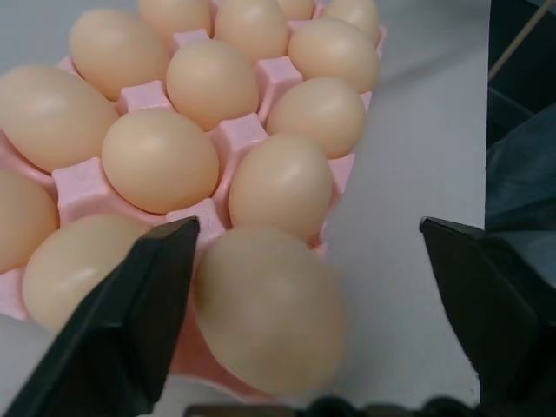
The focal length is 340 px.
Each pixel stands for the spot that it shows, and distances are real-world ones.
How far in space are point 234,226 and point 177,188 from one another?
0.082 feet

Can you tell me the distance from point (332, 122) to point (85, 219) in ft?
0.322

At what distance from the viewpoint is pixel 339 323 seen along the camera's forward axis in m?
0.091

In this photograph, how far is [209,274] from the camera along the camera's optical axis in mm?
96

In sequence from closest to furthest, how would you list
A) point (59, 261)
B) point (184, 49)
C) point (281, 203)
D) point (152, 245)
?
1. point (152, 245)
2. point (59, 261)
3. point (281, 203)
4. point (184, 49)

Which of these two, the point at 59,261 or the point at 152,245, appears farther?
the point at 59,261

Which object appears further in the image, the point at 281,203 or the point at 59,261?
the point at 281,203

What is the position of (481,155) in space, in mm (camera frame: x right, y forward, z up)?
(127, 213, 34)

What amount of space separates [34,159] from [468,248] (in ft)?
0.472

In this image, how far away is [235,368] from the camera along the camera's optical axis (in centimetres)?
8.9

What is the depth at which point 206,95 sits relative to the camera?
0.137 metres

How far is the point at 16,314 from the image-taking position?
102 millimetres

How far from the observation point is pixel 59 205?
118 millimetres

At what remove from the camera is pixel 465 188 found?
0.197 metres

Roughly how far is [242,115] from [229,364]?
0.328 feet

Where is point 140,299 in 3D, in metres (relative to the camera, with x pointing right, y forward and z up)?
(-0.025, 0.062, -0.016)

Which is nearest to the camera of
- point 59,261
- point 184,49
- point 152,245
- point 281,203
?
point 152,245

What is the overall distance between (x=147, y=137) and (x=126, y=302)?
7.3cm

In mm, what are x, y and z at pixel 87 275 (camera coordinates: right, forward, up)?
(-54, 96, -19)

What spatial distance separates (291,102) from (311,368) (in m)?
0.105

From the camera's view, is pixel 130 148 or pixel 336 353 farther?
pixel 130 148

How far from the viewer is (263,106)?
16.1 centimetres

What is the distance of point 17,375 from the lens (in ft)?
0.385
